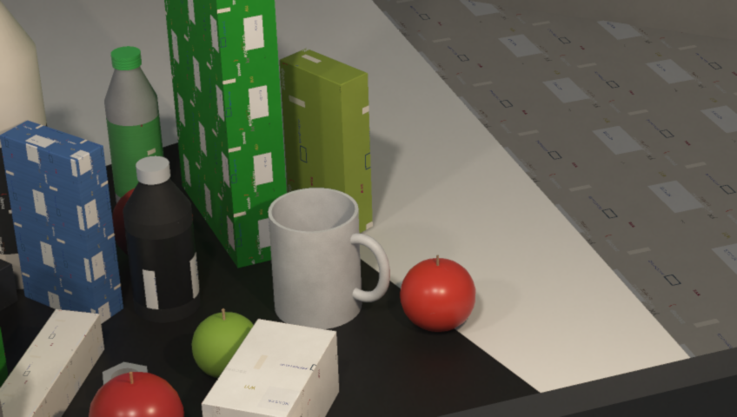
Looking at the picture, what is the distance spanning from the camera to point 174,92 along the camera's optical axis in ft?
5.62

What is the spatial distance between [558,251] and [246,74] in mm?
362

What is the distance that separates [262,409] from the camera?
1.32 meters

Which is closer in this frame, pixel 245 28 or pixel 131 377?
pixel 131 377

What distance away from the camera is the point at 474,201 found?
1.73 m

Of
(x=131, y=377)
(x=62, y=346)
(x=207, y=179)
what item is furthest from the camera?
(x=207, y=179)

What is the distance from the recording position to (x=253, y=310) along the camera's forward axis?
156.3 centimetres

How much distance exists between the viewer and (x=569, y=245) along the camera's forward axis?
1.65 meters

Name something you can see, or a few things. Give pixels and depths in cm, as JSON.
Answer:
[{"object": "mug", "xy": [320, 258], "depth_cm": 149.4}]

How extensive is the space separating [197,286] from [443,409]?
0.929 ft

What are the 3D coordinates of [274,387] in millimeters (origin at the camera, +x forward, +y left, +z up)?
(1346, 77, -146)

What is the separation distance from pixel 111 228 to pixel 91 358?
123 mm

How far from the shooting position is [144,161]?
4.940 ft

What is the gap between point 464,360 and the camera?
1482 mm

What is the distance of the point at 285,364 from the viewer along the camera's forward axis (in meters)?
1.37

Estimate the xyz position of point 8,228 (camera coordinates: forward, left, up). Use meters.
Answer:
(1.572, 0.342, -0.019)

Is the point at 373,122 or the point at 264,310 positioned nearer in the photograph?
the point at 264,310

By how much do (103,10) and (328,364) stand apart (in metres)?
0.94
